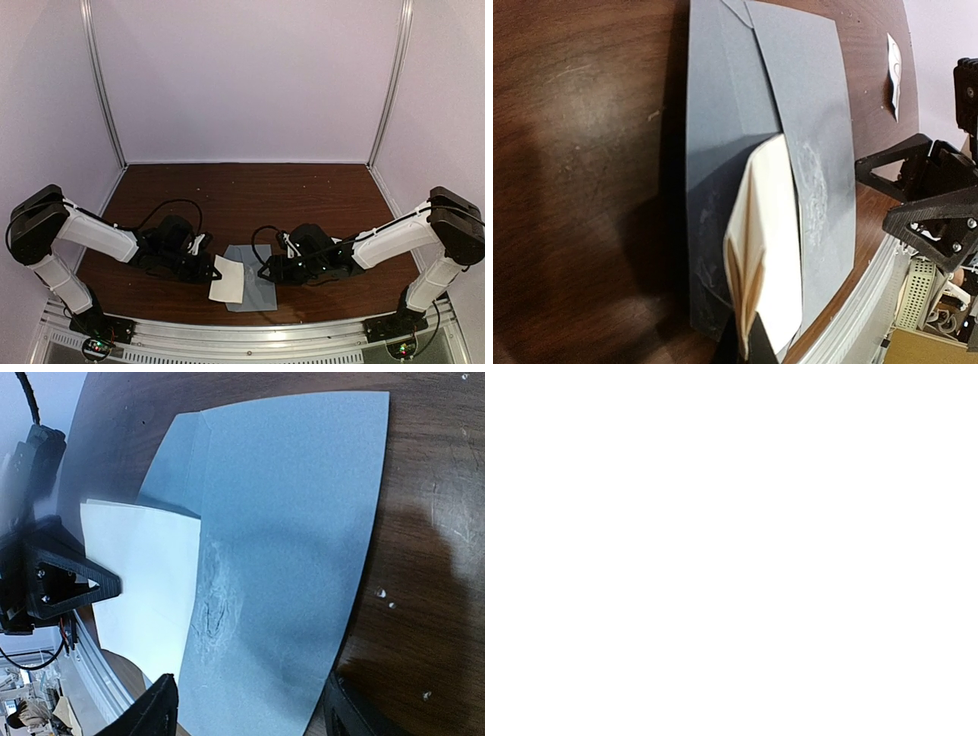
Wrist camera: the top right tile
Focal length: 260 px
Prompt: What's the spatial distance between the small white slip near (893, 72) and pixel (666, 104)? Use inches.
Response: roughly 13 in

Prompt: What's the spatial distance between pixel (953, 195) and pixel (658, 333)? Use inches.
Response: roughly 7 in

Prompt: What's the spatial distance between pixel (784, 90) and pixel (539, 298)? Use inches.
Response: roughly 5 in

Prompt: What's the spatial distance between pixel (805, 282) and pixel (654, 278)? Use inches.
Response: roughly 4 in

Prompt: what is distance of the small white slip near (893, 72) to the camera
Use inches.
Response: roughly 11 in

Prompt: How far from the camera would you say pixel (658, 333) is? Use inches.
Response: roughly 3 in

